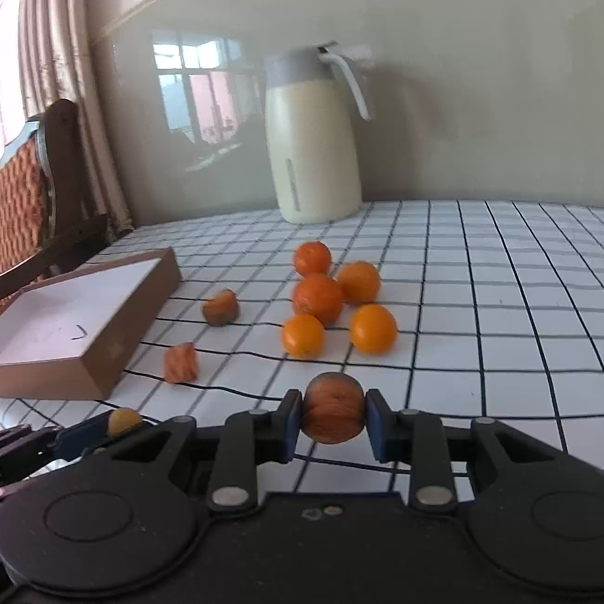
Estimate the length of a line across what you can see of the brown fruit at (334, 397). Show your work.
True size ~ 2.8 cm
Edges: (332, 443), (336, 372)
Apparent size = sqrt((336 - 332)**2 + (443 - 372)**2) = 71 px
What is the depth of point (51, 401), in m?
0.238
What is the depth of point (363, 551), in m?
0.044
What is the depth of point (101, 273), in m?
0.393
